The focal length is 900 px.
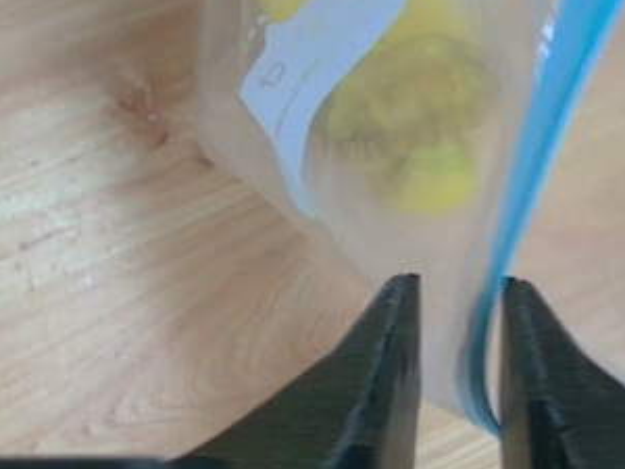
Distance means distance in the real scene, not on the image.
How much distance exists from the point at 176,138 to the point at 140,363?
9.6cm

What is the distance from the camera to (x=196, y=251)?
389 mm

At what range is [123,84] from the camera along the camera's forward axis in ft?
1.21

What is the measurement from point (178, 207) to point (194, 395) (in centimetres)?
8.3

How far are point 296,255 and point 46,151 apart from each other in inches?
4.26

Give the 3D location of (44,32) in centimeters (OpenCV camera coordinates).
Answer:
(-9.9, -7.7, 35.8)

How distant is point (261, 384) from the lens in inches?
16.09

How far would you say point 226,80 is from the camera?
1.216 feet

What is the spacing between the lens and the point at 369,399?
0.09 metres

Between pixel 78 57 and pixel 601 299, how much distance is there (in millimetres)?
263

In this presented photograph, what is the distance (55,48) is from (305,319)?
151mm

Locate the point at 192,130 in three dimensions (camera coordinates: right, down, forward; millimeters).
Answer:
(-47, -43, 377)

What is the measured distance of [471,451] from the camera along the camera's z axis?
0.44 m

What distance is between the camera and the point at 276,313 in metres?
0.40

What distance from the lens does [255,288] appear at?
0.40m

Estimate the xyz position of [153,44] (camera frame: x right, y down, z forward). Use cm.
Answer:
(-6.1, -7.5, 36.6)

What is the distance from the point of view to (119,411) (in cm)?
39.9
